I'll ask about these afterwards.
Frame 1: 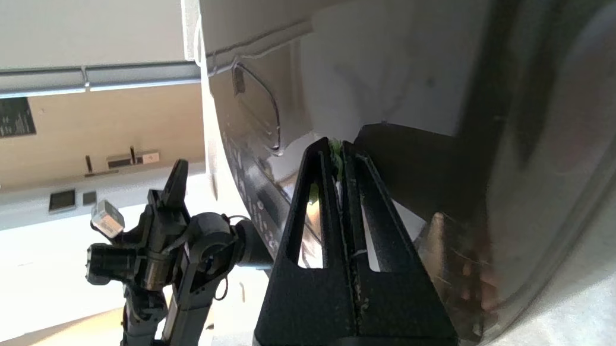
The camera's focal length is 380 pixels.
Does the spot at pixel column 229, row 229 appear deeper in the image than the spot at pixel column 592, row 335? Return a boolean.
true
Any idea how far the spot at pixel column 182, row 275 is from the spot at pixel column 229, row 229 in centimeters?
10.2 cm
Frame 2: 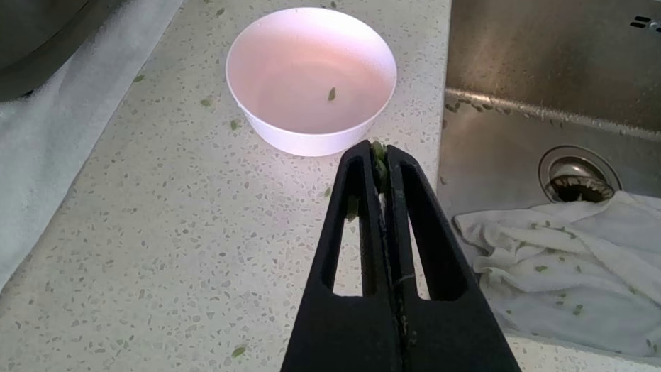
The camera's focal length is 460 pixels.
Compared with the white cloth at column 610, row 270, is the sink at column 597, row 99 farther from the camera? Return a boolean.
true
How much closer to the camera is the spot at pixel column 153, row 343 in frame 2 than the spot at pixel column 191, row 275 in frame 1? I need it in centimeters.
33.3 cm
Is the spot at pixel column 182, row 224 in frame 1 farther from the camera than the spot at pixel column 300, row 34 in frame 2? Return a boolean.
true
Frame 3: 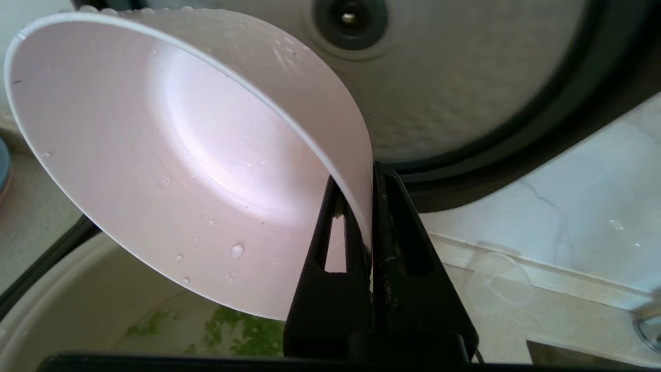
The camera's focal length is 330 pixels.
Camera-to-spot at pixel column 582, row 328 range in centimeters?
54.6 cm
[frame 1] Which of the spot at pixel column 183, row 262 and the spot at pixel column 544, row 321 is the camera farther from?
the spot at pixel column 183, row 262
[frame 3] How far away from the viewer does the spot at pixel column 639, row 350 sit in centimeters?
54.9 cm
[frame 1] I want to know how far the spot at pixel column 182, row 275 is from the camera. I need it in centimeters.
60.1 cm
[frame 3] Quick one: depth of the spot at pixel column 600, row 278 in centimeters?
55.4 cm
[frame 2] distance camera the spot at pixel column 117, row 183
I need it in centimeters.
31.4 cm
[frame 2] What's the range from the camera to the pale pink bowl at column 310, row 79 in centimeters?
36.7 cm
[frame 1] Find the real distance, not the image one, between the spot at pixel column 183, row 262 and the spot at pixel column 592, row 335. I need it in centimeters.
51.9 cm
